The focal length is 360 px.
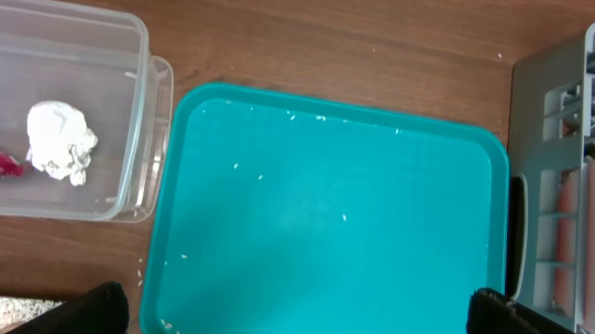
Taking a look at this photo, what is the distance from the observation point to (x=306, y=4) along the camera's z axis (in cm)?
45.7

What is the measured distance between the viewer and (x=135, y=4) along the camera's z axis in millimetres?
428

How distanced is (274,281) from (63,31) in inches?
13.35

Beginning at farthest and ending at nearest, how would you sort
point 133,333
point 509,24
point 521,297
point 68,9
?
point 509,24 → point 521,297 → point 133,333 → point 68,9

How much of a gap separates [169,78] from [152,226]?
6.68 inches

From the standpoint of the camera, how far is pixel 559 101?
410mm

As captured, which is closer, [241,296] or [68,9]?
[68,9]

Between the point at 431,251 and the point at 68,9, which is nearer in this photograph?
the point at 68,9

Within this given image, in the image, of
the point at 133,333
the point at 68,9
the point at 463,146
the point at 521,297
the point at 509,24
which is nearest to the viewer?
the point at 68,9

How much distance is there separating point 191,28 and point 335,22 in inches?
7.04

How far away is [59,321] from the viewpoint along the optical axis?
70mm

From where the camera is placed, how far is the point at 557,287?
369mm

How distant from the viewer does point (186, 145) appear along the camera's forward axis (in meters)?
0.41

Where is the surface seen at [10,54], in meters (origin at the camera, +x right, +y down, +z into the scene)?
(-0.317, -0.125, 0.396)

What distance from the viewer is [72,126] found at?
0.36 meters

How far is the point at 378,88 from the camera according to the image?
0.45 meters

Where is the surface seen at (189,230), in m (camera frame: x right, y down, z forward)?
(-0.119, 0.070, 0.394)

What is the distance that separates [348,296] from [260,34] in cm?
33.1

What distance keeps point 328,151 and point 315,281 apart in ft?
0.50

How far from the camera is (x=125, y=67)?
1.343 ft

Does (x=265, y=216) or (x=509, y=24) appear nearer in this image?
(x=265, y=216)

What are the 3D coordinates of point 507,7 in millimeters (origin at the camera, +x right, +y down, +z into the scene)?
(294, -224, 499)

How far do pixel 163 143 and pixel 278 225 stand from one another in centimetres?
15.9
